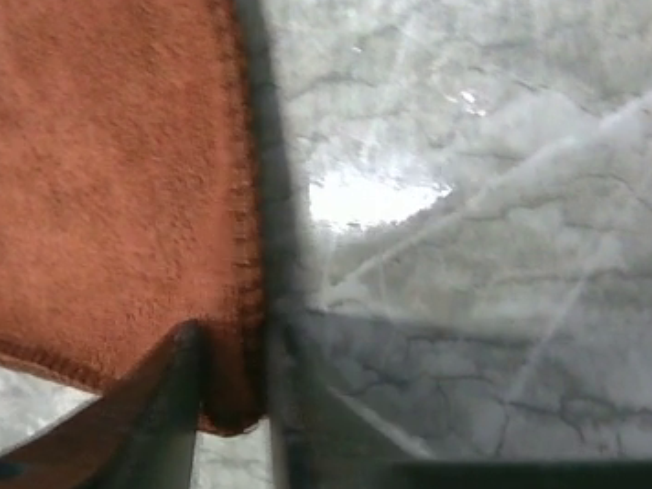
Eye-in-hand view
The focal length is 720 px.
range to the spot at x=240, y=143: 13.6 cm.
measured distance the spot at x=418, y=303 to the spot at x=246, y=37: 5.8 cm.
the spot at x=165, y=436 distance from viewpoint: 9.9 cm.
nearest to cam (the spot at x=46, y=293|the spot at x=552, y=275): The spot at x=552, y=275.
